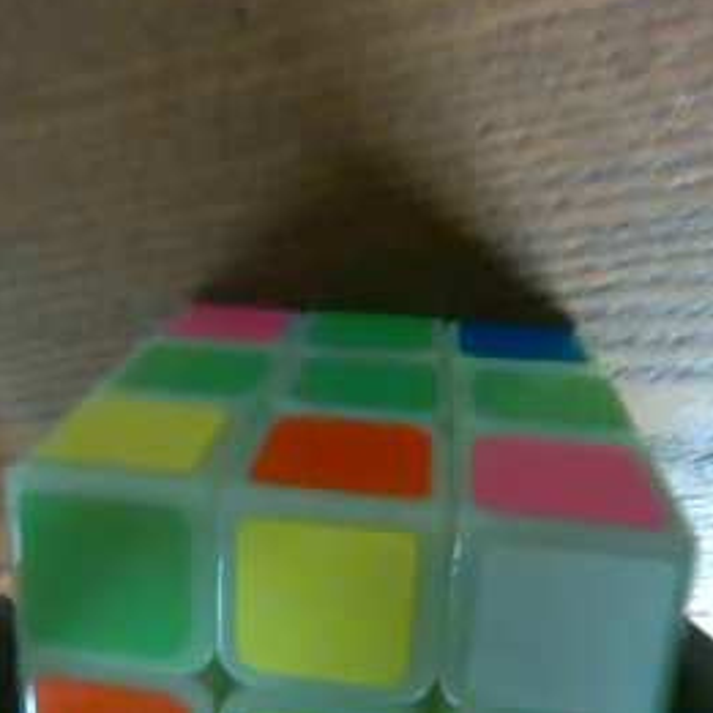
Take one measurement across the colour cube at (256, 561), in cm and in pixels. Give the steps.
Actual size ~ 5.6 cm
Edges: (17, 561), (692, 561)
Size in the image = 692 - 17 = 675 px
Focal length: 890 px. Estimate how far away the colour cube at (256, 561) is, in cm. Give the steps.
Depth = focal length * actual size / size in the image = 890 * 5.6 / 675 = 7.4 cm
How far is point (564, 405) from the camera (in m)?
0.094
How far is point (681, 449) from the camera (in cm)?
12.3
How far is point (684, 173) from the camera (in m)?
0.113
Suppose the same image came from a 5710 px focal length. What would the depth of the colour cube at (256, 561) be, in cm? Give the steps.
Depth = focal length * actual size / size in the image = 5710 * 5.6 / 675 = 47.4 cm
